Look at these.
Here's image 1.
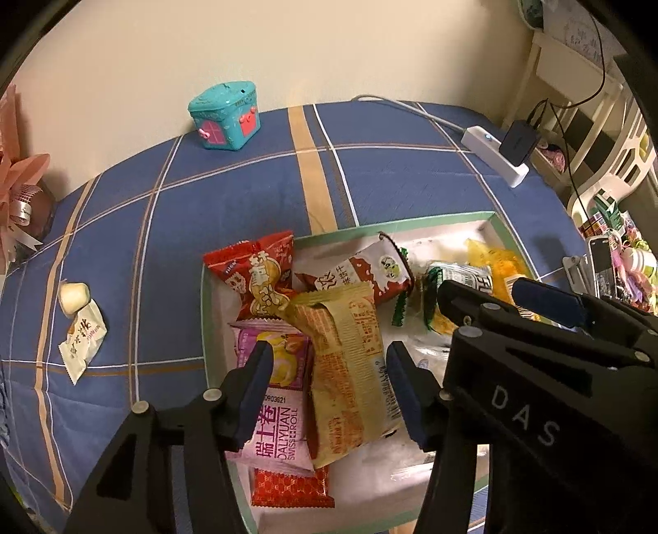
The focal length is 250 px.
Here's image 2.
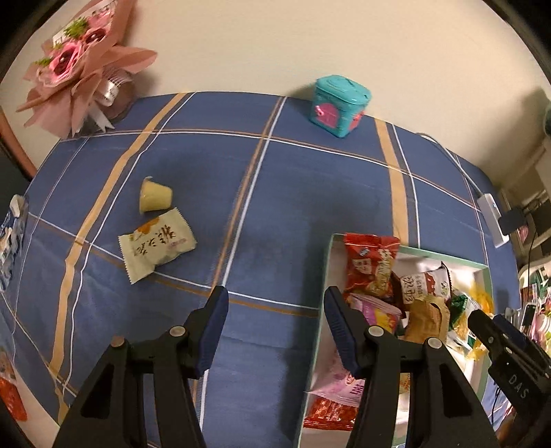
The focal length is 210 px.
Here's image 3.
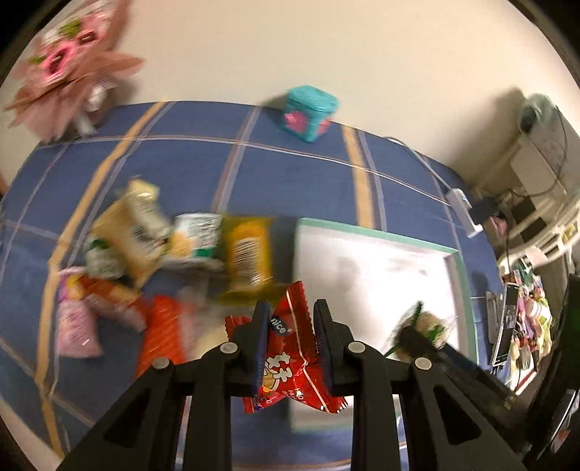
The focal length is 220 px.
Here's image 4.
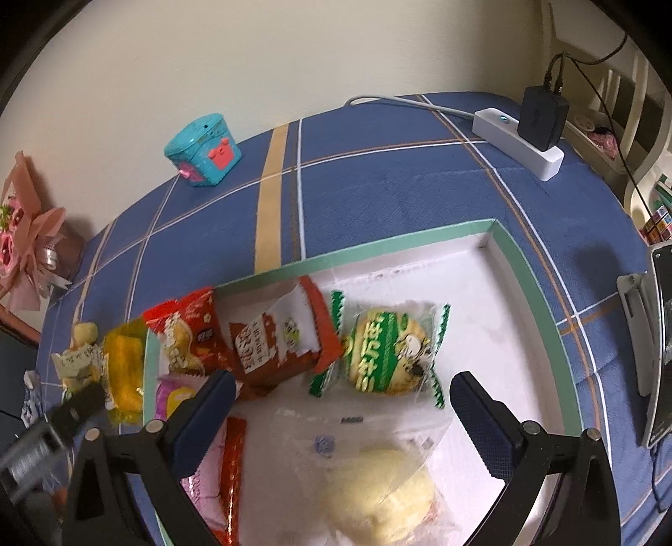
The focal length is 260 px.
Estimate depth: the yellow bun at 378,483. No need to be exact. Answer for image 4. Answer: The yellow bun at 378,483 appears at a camera distance of 9 cm.
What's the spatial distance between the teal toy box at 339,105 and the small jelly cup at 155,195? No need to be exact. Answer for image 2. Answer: From the teal toy box at 339,105 to the small jelly cup at 155,195 it is 28 cm.
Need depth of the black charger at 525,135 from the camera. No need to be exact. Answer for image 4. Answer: The black charger at 525,135 sits 18 cm from the camera.
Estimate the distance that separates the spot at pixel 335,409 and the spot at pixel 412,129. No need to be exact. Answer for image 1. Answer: Taking depth into account, the spot at pixel 335,409 and the spot at pixel 412,129 are 39 cm apart.
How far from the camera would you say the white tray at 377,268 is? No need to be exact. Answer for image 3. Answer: The distance from the camera to the white tray at 377,268 is 28 cm.
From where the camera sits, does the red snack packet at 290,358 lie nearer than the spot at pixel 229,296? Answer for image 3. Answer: Yes
